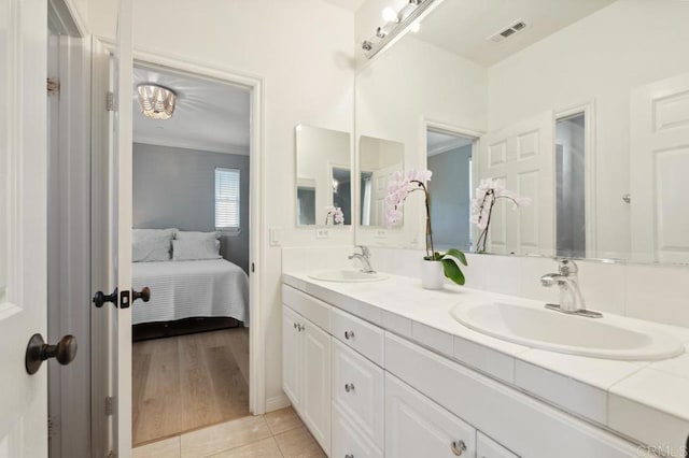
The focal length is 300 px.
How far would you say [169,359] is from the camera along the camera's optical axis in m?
2.69

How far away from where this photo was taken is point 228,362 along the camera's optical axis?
8.69 ft

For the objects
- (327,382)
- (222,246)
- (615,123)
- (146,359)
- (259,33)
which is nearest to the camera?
(615,123)

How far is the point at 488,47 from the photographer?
140cm

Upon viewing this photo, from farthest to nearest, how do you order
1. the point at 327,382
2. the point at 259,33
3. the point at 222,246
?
the point at 222,246 → the point at 259,33 → the point at 327,382

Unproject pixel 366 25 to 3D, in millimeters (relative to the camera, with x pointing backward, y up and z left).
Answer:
(-2137, 1439, -156)

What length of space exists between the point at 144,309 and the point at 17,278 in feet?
10.2

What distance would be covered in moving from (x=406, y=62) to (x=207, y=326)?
3.45 m

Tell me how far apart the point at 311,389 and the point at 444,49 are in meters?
1.92

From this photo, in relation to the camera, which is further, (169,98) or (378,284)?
(169,98)

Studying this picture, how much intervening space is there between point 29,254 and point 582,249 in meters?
1.48

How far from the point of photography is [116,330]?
105cm

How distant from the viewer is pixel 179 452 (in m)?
1.57

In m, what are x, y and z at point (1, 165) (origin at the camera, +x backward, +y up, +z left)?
(-0.44, 0.09, 0.50)

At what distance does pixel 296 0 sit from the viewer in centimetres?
203

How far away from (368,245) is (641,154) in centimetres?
145

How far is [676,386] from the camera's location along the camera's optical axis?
1.72 ft

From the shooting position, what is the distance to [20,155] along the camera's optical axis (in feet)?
1.60

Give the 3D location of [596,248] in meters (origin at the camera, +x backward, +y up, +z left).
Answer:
(-1.03, -0.07, -0.86)

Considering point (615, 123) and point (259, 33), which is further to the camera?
point (259, 33)

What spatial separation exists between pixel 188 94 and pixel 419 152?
281 cm

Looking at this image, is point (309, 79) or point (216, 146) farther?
point (216, 146)

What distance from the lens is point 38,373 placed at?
533 millimetres
